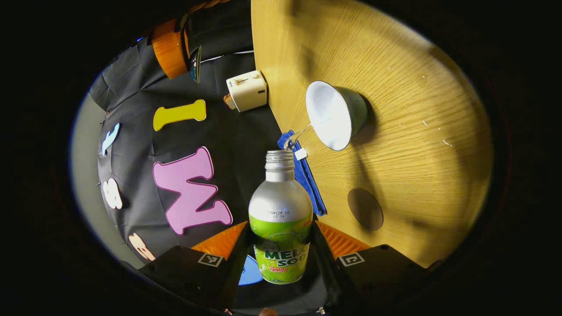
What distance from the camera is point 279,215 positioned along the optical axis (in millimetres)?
99

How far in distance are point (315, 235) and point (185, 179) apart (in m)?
0.451

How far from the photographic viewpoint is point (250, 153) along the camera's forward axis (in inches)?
18.92

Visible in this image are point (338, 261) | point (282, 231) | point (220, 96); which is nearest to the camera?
point (338, 261)

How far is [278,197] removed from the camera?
10.5 cm

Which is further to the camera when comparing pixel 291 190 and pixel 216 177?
pixel 216 177

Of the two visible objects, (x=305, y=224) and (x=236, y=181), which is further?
(x=236, y=181)

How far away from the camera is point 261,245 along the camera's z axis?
0.103 m

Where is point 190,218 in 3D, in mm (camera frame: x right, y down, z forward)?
(-304, 221, 364)

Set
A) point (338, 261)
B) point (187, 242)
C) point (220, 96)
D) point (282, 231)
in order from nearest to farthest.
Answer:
point (338, 261), point (282, 231), point (187, 242), point (220, 96)

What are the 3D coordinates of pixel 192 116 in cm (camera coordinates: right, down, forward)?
(-34.7, -19.4, 44.4)

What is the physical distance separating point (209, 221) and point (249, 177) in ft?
0.724

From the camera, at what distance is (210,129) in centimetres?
45.8

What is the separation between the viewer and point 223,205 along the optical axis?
0.396m

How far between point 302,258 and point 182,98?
0.713 metres

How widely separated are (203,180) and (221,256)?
395 mm

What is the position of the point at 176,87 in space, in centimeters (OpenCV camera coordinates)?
(-50.8, -40.1, 44.8)

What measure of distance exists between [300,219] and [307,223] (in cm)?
1.1

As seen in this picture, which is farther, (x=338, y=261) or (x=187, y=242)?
(x=187, y=242)

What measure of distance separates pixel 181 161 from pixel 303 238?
473 mm

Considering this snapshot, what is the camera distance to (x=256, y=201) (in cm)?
11.0

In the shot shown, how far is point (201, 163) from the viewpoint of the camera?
0.412 meters

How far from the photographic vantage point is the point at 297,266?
0.340 ft
